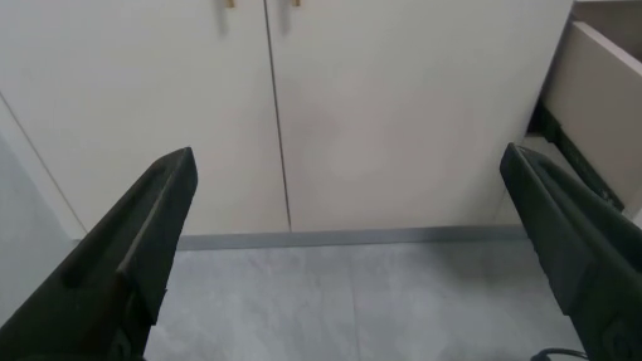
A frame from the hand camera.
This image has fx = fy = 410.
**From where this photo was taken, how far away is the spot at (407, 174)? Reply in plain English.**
Looks like 76.2 centimeters.

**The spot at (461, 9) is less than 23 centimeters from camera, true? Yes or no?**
no

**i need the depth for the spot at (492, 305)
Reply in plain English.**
Roughly 85.3 centimeters.

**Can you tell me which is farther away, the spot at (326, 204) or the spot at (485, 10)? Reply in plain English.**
The spot at (326, 204) is more distant.

